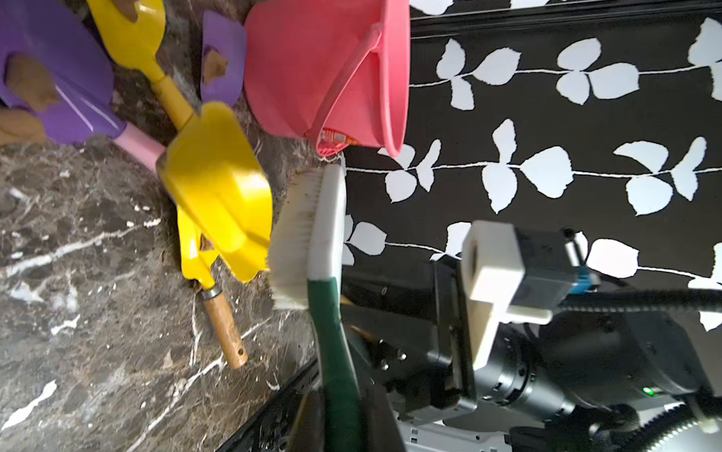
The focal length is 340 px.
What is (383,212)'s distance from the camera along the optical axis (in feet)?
2.871

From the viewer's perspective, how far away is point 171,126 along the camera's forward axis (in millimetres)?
290

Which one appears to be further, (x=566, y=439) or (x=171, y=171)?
(x=566, y=439)

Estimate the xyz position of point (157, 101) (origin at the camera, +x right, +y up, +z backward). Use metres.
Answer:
(-0.174, 0.099, -0.273)

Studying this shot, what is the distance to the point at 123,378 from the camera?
0.264 m

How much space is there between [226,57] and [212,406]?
0.358 metres

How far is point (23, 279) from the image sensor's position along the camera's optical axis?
0.189m

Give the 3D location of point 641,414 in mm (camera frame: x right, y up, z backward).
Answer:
(189, -119, -251)

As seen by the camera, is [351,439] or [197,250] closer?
[351,439]

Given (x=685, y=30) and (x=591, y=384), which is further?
(x=685, y=30)

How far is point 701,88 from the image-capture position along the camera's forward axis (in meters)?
0.730

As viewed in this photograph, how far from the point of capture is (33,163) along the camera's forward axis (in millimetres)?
188

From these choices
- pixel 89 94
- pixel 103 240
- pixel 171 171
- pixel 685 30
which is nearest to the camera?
pixel 171 171

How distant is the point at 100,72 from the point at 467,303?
28.7 centimetres

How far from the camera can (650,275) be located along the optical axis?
2.446 ft

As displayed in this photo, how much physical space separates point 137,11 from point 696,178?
97.5cm

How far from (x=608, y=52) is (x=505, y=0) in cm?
24.9

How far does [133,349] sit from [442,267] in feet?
0.839

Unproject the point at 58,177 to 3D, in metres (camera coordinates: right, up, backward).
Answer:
(-0.195, 0.029, -0.203)

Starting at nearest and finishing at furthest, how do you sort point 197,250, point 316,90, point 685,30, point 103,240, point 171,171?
point 171,171, point 103,240, point 197,250, point 316,90, point 685,30

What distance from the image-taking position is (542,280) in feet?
0.565

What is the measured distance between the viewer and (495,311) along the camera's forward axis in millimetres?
190

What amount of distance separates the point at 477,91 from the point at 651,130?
0.357 metres
